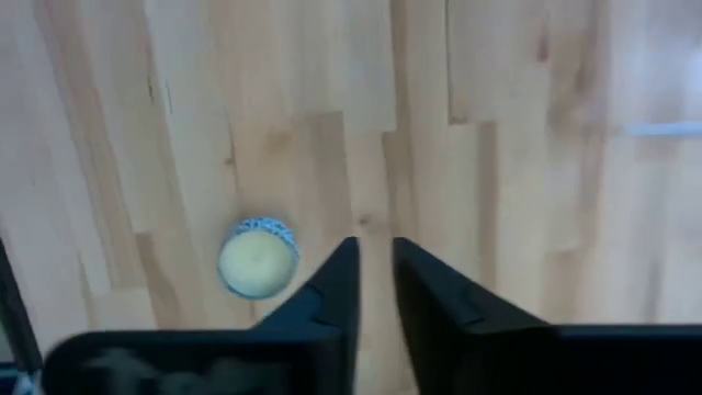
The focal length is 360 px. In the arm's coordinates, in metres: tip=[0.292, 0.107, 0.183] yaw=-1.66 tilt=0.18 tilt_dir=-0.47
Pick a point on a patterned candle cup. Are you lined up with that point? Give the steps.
Patterned candle cup: at (259, 256)
Where the gripper would land: (347, 174)
Offset right in the picture ≈ -0.074 m
Offset up in the picture ≈ -0.067 m
Picture right, in the arm's axes = (cos(yaw), sin(yaw)) = (cos(-1.66), sin(-1.66)) = (-0.089, -0.996)
Picture up, in the arm's axes = (-sin(yaw), cos(yaw)) = (0.996, -0.089)
Move = offset right · picture right + offset up · picture up = -0.074 · (-0.089, -0.996) + (-0.067) · (0.996, -0.089) = (-0.060, 0.080) m
New position = tip + move = (0.292, 0.107) + (-0.060, 0.080) = (0.232, 0.187) m
Length of the move = √((-0.060)² + 0.080²) = 0.100 m
Lined up (within 0.02 m)? 0.100 ≥ 0.02, so no
